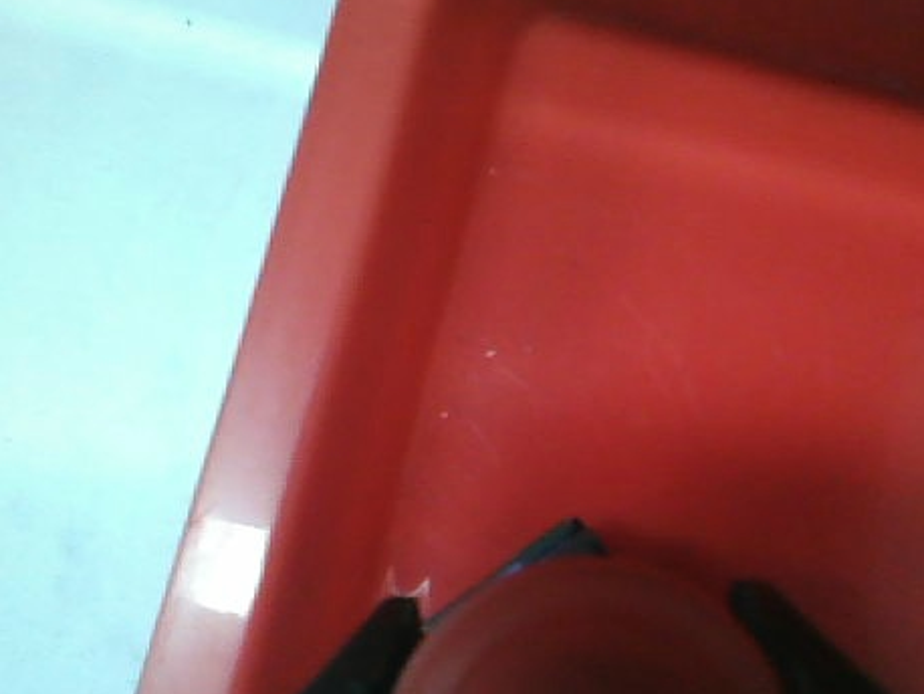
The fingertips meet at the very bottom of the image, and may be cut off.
Operator: How far apart are the jaw tips and the red tray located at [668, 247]? Answer in inches. Format: JSON
Robot: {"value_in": 3.2}
